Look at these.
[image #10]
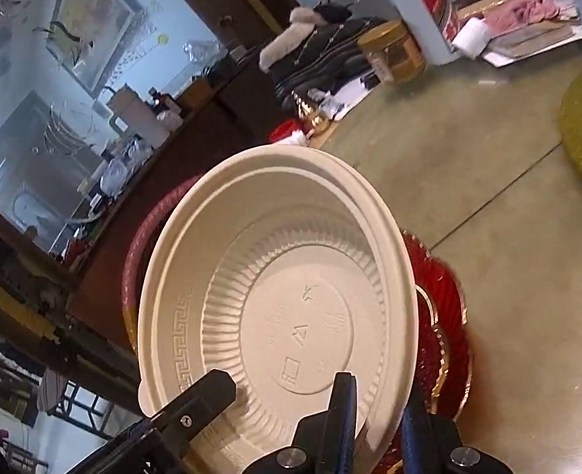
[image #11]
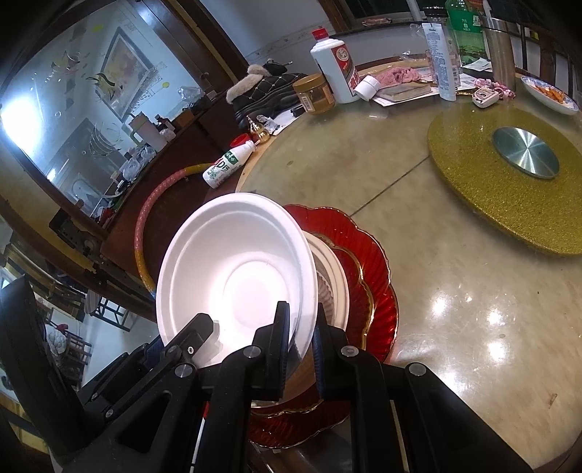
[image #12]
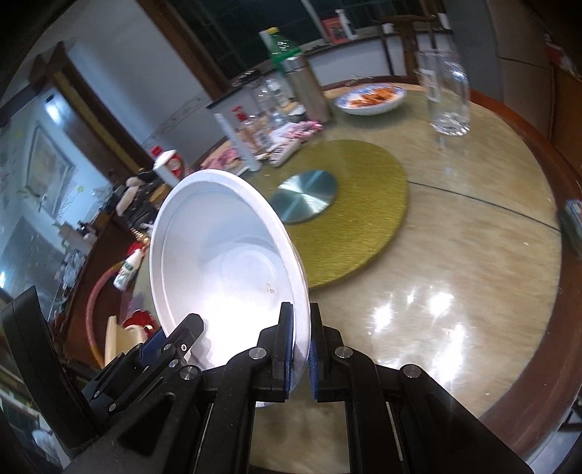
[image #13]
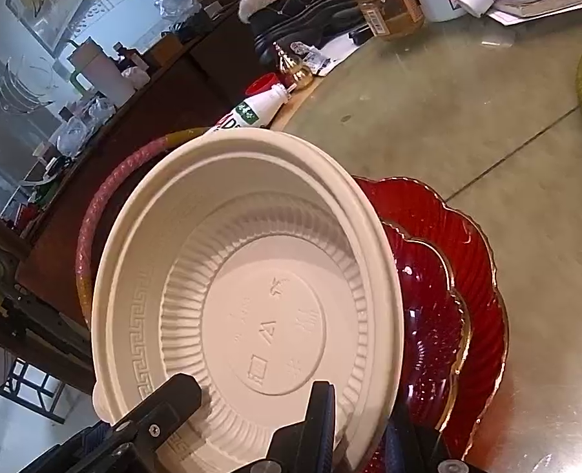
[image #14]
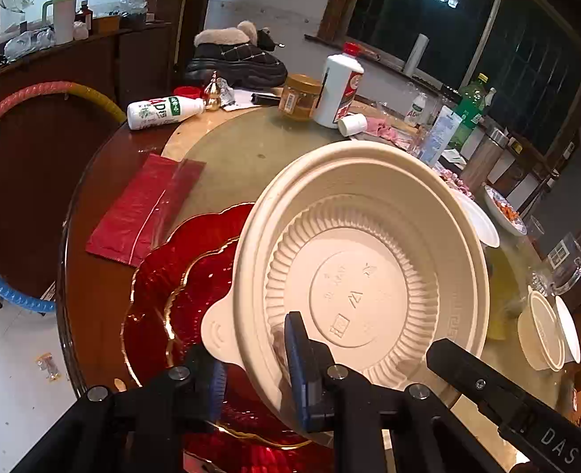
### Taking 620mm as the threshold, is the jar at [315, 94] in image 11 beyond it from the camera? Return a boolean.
false

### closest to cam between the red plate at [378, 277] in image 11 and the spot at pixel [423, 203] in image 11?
the red plate at [378, 277] in image 11

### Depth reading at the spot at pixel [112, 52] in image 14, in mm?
approx. 793mm

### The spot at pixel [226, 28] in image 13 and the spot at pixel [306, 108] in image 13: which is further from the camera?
the spot at pixel [226, 28] in image 13

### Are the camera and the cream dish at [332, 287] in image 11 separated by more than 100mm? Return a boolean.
true

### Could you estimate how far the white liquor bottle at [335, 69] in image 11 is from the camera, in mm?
approx. 340mm

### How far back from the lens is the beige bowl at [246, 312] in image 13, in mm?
approx. 179mm

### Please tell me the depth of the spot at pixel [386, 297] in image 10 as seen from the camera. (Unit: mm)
approx. 104mm

